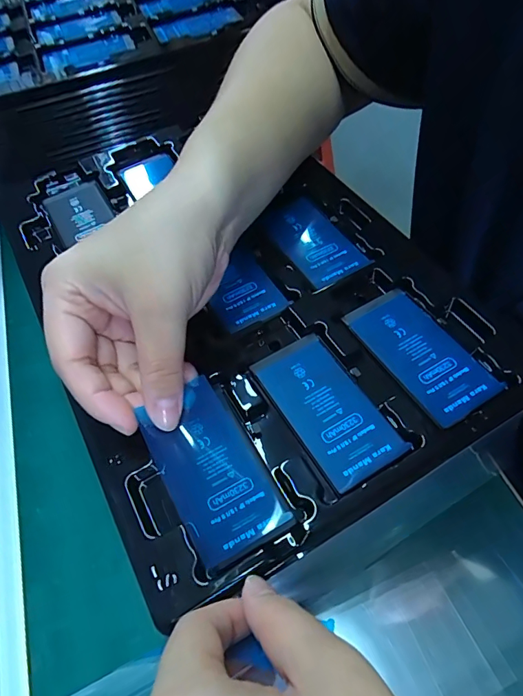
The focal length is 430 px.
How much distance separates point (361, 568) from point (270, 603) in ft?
0.355

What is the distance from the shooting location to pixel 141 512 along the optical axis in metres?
0.198

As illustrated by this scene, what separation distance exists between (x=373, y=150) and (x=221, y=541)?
2.341ft

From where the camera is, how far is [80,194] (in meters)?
0.334

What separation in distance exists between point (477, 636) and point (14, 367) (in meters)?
0.357

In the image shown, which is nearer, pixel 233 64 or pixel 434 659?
pixel 434 659

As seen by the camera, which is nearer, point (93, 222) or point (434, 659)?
point (434, 659)

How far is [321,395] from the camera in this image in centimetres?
22.9

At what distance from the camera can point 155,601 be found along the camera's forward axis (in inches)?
6.91

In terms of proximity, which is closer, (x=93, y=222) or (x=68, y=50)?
(x=93, y=222)

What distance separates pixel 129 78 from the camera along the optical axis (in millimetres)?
392

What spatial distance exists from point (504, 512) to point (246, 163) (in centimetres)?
25.1

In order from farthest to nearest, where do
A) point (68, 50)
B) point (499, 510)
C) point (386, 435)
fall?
point (68, 50) → point (499, 510) → point (386, 435)

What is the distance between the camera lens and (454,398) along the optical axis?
222 millimetres

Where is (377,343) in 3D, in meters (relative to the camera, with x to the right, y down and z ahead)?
(0.066, -0.002, 0.246)

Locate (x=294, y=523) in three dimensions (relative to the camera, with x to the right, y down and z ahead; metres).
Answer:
(0.015, 0.080, 0.192)

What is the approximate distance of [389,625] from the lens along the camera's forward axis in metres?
0.230

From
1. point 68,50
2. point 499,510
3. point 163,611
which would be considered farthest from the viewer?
point 68,50

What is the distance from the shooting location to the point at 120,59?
0.388m

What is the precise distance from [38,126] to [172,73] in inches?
5.06

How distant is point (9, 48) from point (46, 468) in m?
0.409

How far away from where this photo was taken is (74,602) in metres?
0.244

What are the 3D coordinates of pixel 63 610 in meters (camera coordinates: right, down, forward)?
(-0.114, 0.152, 0.242)
